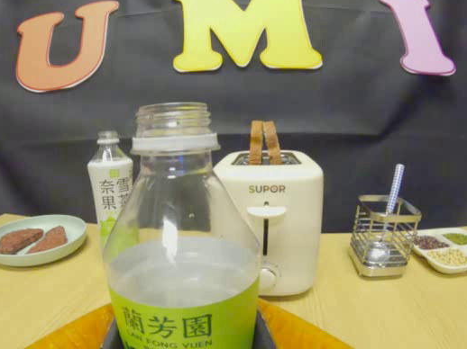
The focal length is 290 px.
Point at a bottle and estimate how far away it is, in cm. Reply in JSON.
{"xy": [180, 252], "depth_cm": 9.9}
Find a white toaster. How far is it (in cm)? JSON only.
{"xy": [277, 191], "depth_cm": 27.6}
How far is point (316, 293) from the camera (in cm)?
29.7
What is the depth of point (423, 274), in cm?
27.0
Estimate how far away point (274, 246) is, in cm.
28.8
